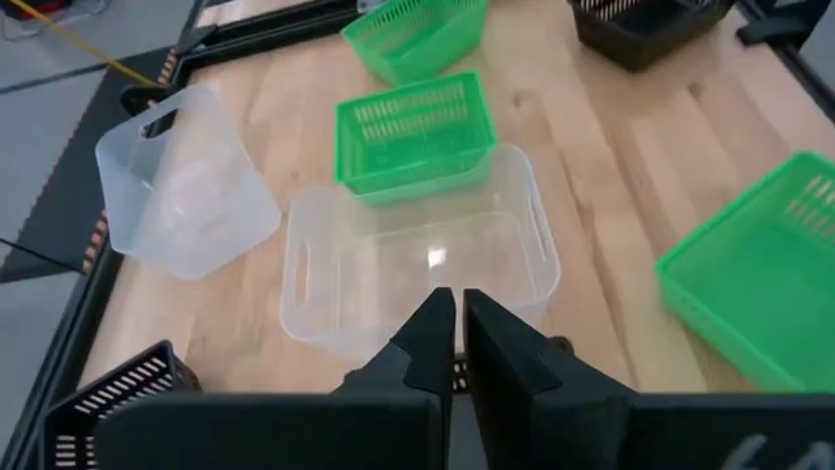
fingertip plane to the green basket located at 746,276: 19.6 cm
lateral correction for the green basket located at 746,276: Right
